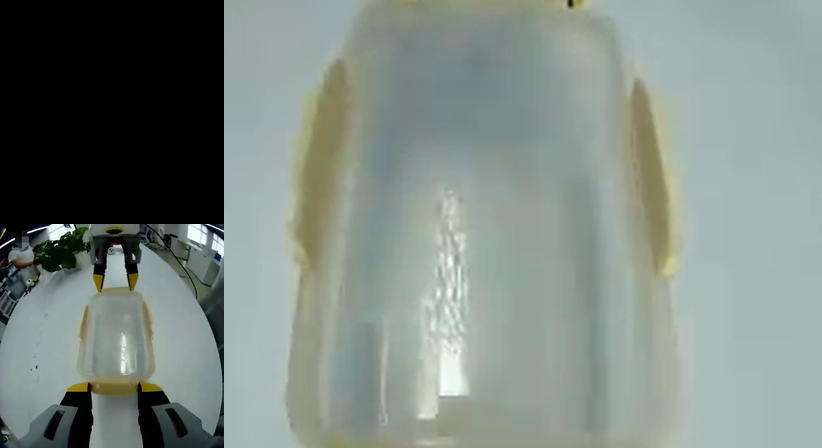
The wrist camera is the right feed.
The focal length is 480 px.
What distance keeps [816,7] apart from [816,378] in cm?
43.7

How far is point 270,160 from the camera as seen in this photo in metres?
0.236

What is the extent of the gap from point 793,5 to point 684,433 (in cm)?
46.5

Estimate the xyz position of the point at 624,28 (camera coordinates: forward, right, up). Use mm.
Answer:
(336, 80, 148)

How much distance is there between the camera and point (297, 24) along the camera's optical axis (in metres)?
0.287

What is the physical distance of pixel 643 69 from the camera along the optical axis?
318mm

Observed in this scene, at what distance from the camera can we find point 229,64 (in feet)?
0.859

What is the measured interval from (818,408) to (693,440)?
9.3 centimetres

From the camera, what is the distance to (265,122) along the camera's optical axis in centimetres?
24.7

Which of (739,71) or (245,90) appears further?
(739,71)

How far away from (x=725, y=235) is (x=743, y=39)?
20.9 cm

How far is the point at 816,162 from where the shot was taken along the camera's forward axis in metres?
0.316

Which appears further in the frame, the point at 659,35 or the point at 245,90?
the point at 659,35

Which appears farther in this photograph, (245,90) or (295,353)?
(245,90)

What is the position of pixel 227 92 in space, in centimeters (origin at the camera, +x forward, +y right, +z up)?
(25.2, -18.3, 8.6)

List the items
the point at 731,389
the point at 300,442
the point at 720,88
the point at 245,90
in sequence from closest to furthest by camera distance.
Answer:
the point at 300,442 → the point at 731,389 → the point at 245,90 → the point at 720,88

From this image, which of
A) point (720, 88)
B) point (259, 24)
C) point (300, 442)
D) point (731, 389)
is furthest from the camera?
point (720, 88)

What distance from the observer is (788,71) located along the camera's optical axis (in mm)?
362

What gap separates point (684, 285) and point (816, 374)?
0.347 ft

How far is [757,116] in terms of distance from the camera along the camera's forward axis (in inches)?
12.69

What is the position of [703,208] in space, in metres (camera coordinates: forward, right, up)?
(0.273, 0.108, 0.010)

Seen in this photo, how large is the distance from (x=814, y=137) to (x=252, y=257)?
397 millimetres

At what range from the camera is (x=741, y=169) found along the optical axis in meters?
0.294
